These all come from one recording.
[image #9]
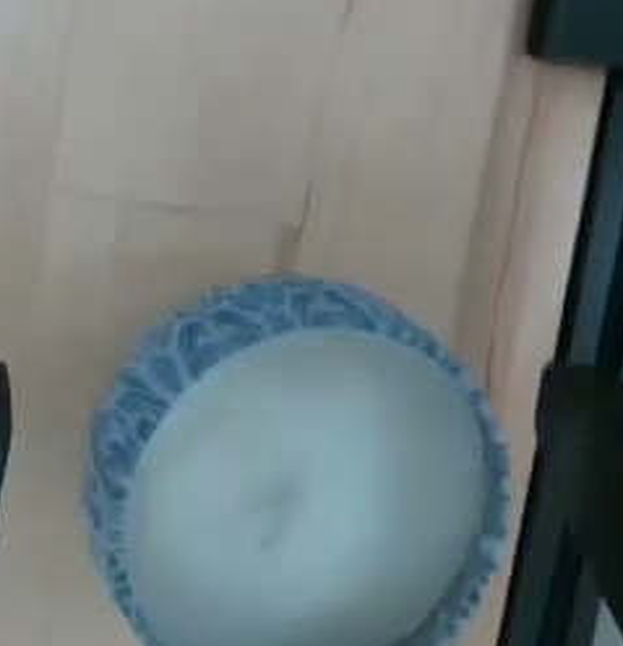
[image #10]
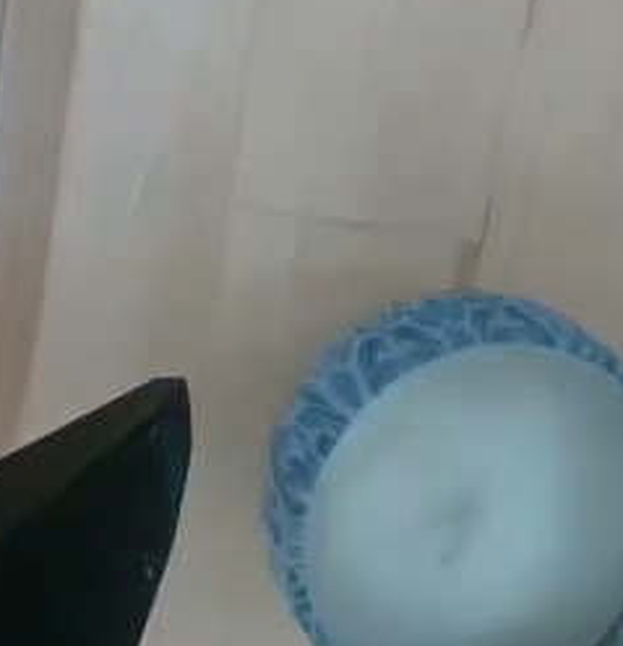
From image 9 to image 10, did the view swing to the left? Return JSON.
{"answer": "yes"}
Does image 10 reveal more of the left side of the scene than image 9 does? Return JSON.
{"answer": "yes"}
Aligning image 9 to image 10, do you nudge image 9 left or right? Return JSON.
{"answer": "right"}
